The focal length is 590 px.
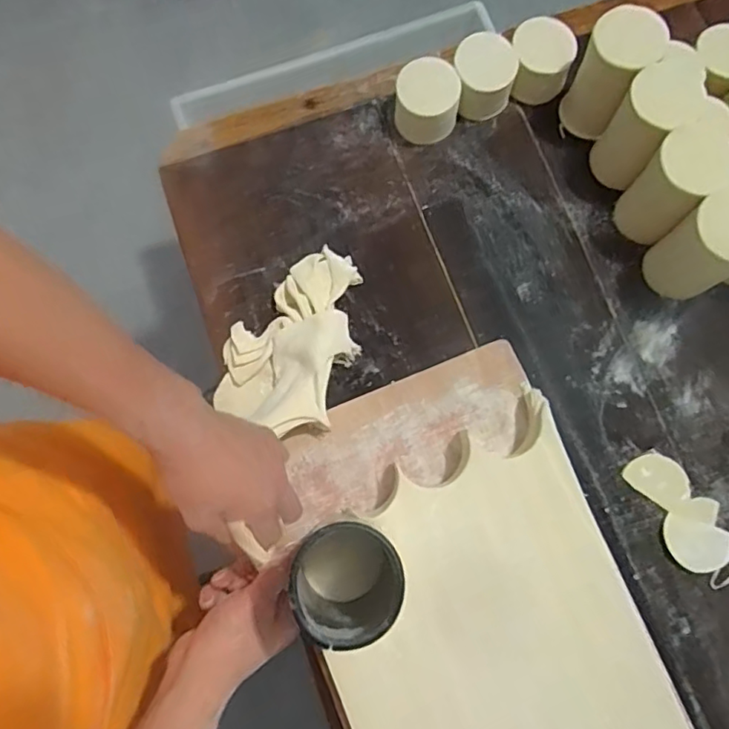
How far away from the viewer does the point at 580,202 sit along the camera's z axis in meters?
0.685

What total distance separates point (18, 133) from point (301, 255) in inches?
56.67

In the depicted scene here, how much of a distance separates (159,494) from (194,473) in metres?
0.394

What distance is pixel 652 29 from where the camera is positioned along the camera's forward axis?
23.13 inches

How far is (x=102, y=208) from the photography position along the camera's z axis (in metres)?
1.538

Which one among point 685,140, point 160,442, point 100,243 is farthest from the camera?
point 100,243

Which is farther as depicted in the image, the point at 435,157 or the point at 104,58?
the point at 104,58

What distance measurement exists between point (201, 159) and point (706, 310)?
604mm

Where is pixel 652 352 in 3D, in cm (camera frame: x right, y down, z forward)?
(31.6, -1.3, 64.3)

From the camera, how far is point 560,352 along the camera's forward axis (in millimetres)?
641

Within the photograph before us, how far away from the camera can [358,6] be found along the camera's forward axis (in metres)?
1.723

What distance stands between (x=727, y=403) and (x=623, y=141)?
306mm

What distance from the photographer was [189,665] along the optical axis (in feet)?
1.466

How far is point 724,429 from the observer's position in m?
0.630

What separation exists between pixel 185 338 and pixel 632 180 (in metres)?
1.159

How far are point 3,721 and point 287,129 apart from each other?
0.634 m

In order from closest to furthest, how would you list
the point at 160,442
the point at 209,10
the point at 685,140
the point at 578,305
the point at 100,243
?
the point at 160,442 < the point at 685,140 < the point at 578,305 < the point at 100,243 < the point at 209,10

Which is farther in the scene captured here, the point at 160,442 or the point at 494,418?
the point at 494,418

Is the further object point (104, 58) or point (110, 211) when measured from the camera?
point (104, 58)

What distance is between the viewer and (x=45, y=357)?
1.202 ft

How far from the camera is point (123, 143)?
161.4 centimetres

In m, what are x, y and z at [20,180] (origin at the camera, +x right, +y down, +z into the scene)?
(-0.916, -0.491, 1.561)

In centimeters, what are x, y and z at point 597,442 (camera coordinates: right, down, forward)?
(24.8, 8.3, 62.2)
